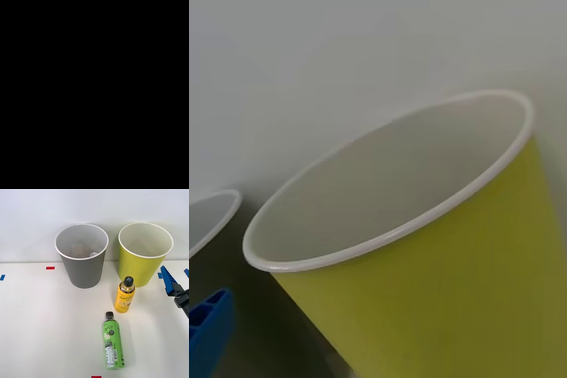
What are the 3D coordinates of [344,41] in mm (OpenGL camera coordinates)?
(-27, 119, -371)

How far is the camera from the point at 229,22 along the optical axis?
38.8 centimetres

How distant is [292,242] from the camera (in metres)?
0.349

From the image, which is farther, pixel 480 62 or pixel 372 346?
pixel 480 62

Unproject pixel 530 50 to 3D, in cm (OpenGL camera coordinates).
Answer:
(11.6, 10.5, -34.3)

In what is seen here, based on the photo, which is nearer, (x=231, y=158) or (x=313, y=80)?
(x=313, y=80)

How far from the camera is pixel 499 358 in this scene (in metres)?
0.269

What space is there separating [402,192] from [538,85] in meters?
0.144

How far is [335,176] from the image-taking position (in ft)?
1.297

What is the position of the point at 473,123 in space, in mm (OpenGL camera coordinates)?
(74, 51, -357)

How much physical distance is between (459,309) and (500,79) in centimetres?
19.5

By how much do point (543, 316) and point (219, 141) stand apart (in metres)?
0.322

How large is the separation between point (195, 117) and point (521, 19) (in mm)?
299

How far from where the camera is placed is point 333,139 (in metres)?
0.419

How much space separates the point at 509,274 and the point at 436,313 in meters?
0.044

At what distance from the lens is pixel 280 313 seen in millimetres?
406

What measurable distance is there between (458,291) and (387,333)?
4.7cm

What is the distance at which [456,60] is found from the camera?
1.177 ft

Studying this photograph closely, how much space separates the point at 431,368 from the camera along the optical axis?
271mm

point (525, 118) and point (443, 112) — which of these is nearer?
point (525, 118)

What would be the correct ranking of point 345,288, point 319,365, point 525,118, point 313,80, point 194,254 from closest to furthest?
point 345,288
point 525,118
point 194,254
point 313,80
point 319,365

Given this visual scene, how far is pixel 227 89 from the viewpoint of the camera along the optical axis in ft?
1.368

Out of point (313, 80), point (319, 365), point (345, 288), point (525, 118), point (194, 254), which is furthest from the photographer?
point (319, 365)
